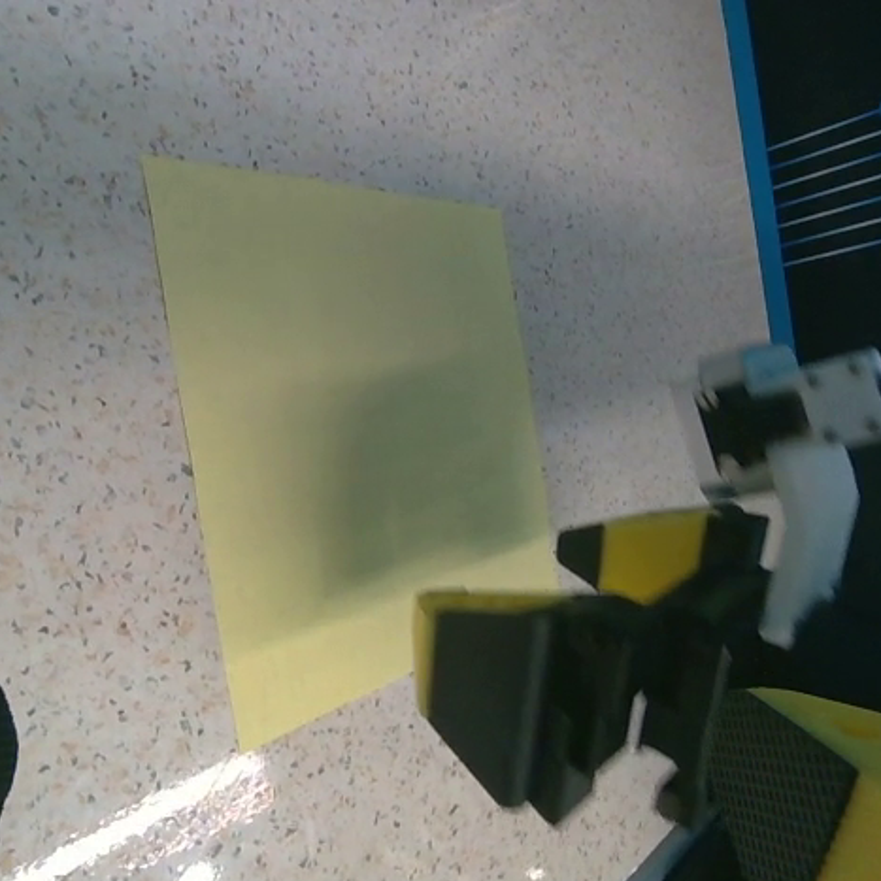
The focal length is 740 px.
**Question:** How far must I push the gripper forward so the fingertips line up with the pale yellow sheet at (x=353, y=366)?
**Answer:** 20.5 cm

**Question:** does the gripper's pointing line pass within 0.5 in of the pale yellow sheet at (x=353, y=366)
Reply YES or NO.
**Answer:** NO

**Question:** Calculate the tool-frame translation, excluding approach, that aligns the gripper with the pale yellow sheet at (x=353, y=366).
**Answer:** 0.4 cm to the left, 2.9 cm down

